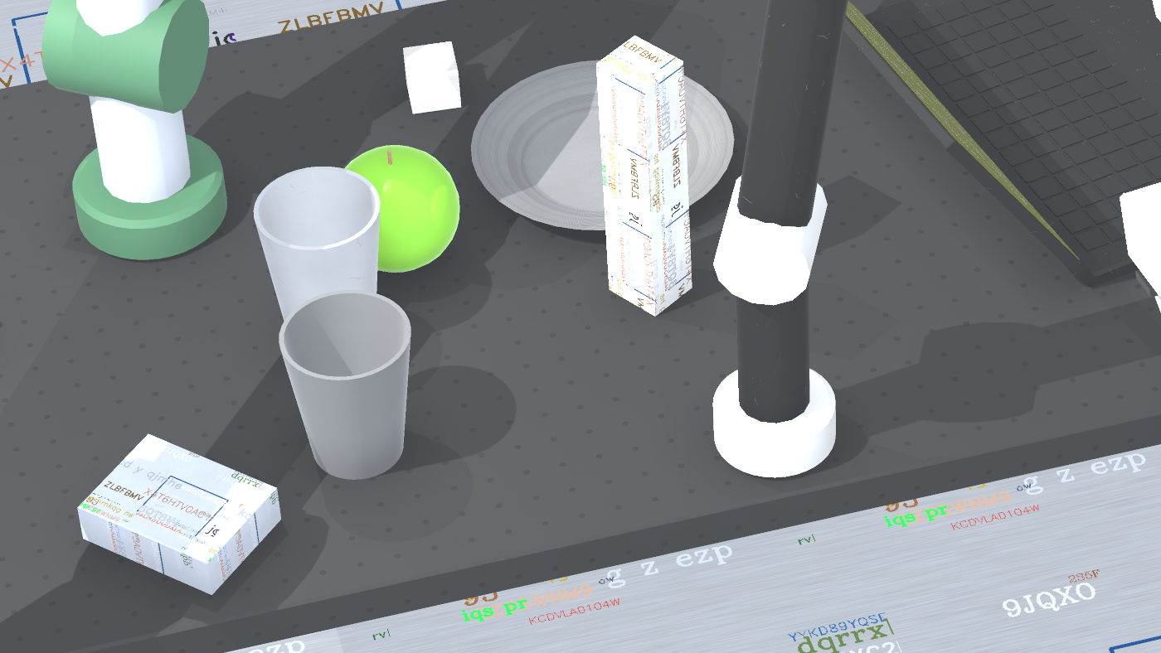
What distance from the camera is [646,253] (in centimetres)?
256.1

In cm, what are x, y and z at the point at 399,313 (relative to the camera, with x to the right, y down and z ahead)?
(-11.0, -0.8, 246.6)

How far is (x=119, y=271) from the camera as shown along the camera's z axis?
2650 millimetres

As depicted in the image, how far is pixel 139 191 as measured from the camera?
2.639 m

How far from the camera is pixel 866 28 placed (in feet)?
8.653

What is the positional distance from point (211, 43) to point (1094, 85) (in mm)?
1604

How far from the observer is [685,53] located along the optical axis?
2787mm

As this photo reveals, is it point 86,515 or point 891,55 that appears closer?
point 86,515

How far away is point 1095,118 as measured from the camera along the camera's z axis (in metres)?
2.696

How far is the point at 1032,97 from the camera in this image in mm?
2716

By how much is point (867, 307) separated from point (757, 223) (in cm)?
25.1

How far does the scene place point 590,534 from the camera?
2454mm

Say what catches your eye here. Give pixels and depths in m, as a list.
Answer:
- cup (350, 379): 2.425 m

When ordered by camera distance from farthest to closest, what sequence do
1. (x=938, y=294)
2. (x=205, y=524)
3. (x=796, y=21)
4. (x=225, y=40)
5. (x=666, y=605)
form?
1. (x=225, y=40)
2. (x=666, y=605)
3. (x=938, y=294)
4. (x=205, y=524)
5. (x=796, y=21)

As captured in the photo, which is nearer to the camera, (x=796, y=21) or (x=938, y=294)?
(x=796, y=21)

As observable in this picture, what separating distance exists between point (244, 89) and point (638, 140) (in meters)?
0.390

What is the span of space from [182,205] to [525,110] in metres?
0.248

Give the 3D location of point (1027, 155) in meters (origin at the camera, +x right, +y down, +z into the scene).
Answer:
(0.294, -0.112, 2.672)
